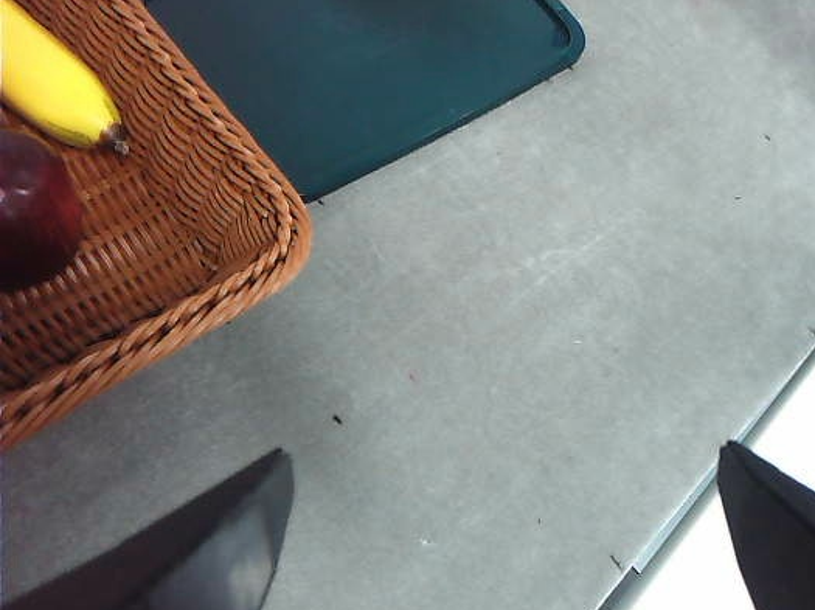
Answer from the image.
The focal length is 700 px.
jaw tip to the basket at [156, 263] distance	274 mm
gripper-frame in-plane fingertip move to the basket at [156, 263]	left: 168 mm, down: 32 mm
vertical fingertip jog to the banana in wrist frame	up: 52 mm
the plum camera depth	272 mm
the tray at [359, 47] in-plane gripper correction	left: 93 mm, up: 62 mm
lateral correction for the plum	left
